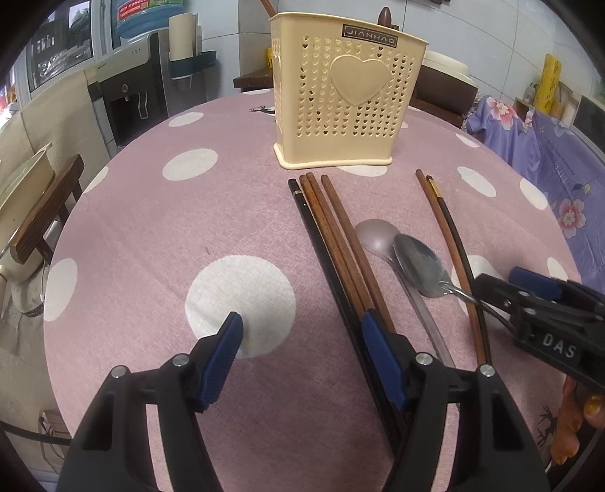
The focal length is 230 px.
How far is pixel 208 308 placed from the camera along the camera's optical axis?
130mm

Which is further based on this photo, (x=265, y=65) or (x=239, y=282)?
(x=265, y=65)

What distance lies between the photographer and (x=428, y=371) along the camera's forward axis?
2.49 inches

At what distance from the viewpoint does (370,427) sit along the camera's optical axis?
92 millimetres

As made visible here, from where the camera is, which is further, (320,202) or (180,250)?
(320,202)

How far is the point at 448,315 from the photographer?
13.1 cm

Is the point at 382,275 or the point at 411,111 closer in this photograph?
the point at 382,275

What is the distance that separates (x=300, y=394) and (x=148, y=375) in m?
0.074

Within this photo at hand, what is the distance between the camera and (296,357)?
11.6 cm

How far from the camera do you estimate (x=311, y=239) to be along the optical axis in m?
0.164

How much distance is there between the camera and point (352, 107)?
0.584ft

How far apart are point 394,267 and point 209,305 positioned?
12.4cm

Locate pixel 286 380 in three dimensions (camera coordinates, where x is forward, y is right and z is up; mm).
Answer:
(108, -9, -65)

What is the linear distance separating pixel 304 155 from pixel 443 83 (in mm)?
626

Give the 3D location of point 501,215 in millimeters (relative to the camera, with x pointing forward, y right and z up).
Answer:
(207, 246, 48)

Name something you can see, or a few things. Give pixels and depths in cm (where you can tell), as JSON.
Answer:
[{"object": "cream perforated utensil holder", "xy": [342, 94], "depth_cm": 16.5}, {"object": "shiny spoon", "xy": [420, 265], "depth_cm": 14.3}, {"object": "wooden chair", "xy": [41, 211]}, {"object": "duller spoon", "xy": [376, 235], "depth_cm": 17.0}, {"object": "pink polka-dot table", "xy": [151, 226], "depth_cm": 16.9}, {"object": "water dispenser", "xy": [128, 90]}]

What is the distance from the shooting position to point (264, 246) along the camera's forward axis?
0.161m

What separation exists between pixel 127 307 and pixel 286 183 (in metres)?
0.168
